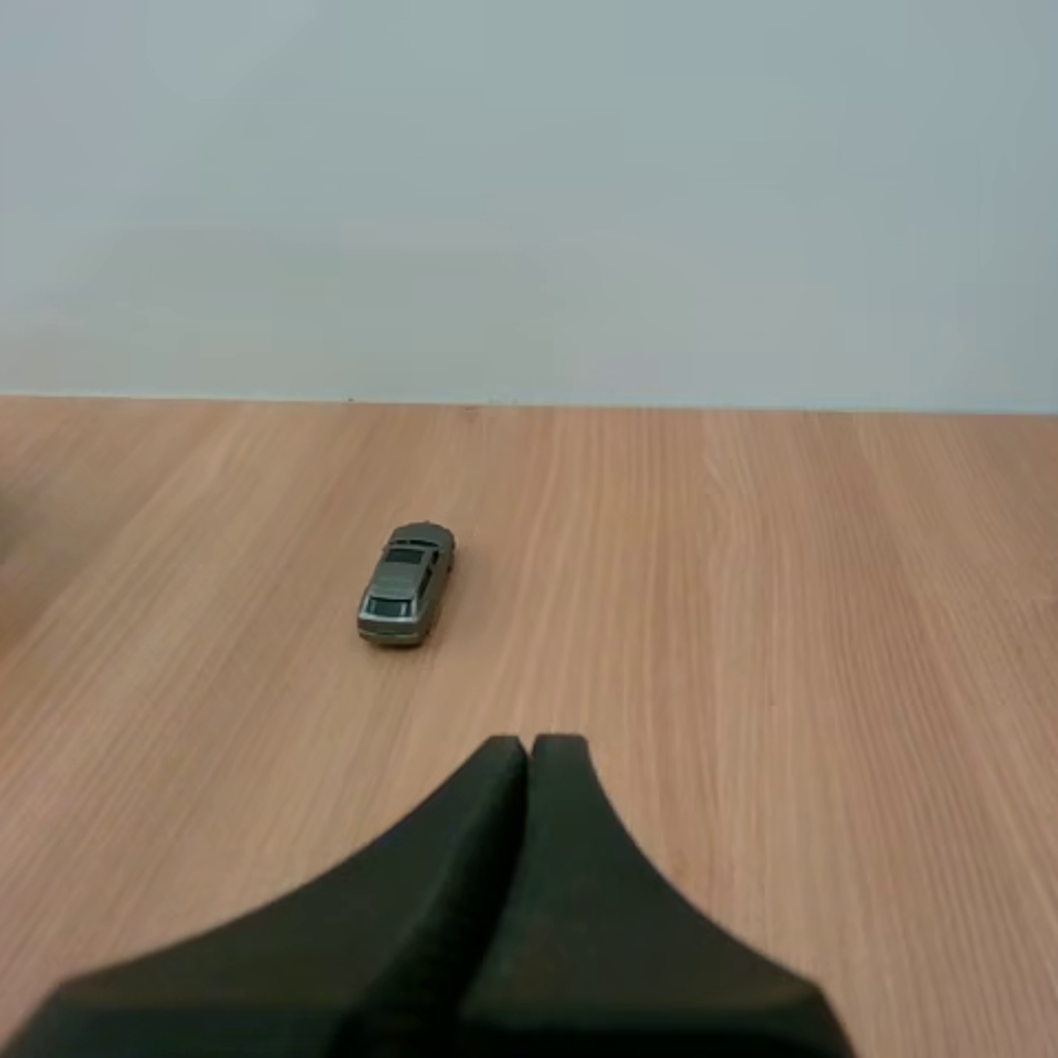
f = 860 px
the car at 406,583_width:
27 millimeters
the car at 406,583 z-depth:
321 millimeters
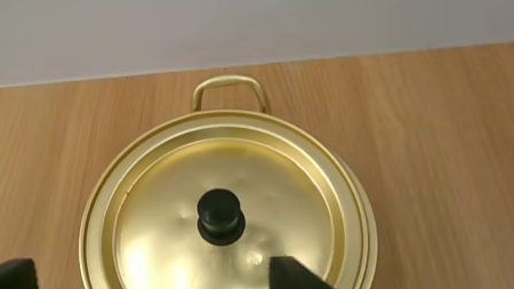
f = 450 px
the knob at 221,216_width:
25 millimeters
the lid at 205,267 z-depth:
249 millimeters
